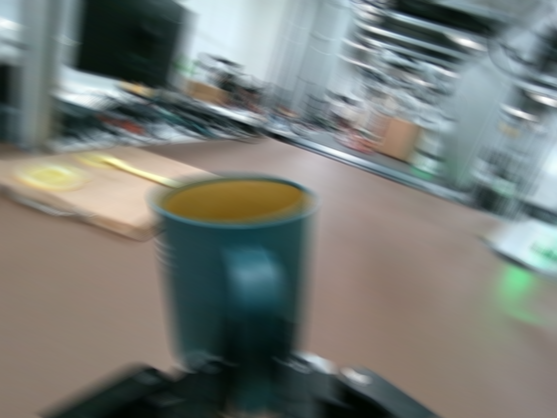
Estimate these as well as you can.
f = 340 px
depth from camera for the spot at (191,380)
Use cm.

10.7cm

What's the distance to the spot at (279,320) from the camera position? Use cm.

13.1cm

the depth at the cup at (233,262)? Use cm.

13.2cm

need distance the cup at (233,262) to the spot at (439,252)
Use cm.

69.6cm

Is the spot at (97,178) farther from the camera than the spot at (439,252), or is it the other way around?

the spot at (439,252)

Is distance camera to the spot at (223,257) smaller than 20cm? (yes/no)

yes

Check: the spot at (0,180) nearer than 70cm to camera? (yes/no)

yes

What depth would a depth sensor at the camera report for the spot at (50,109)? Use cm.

52.0cm

